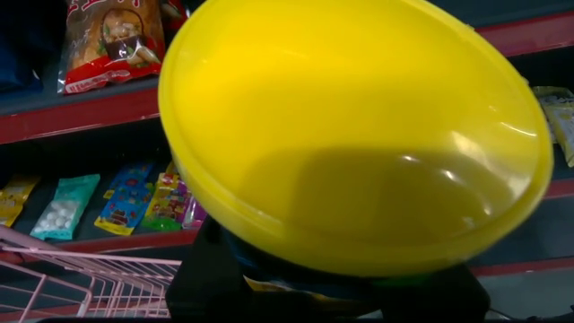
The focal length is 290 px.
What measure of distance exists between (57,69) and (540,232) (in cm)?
137.9

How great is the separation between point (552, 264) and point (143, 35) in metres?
1.291

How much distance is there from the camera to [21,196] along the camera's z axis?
0.912 meters

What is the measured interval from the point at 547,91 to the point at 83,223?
51.79 inches

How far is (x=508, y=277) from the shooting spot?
3.183 ft

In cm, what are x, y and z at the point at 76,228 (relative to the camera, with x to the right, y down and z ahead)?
(-56.9, 16.8, 78.0)

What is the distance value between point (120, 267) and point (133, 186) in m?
0.346

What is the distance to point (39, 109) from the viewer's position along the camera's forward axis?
0.424 metres

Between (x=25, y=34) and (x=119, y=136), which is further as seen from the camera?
(x=119, y=136)

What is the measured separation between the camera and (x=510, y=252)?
3.132 ft

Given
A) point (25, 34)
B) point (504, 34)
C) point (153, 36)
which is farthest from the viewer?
point (25, 34)

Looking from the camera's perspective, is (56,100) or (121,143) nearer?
(56,100)

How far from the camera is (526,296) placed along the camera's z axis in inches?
37.25

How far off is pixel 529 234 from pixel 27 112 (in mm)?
1346

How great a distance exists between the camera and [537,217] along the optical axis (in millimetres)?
985

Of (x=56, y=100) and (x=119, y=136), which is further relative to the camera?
(x=119, y=136)

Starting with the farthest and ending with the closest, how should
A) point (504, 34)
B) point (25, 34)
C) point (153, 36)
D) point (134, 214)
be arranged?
1. point (134, 214)
2. point (25, 34)
3. point (153, 36)
4. point (504, 34)

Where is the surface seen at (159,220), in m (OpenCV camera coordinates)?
(-0.320, 0.135, 0.724)

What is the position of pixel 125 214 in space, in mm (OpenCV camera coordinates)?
(-416, 125, 742)

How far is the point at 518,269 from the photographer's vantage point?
37.50 inches

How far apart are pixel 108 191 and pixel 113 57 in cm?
53.7

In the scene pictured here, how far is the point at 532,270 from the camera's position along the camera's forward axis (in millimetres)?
960

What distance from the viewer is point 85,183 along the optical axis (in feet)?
2.789
